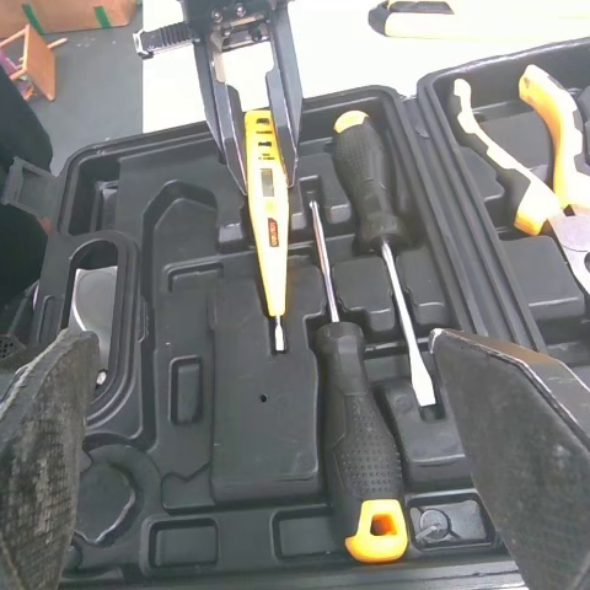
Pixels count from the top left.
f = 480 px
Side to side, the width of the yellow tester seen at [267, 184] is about 0.6 inches.
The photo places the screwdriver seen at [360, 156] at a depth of 8.9 inches.
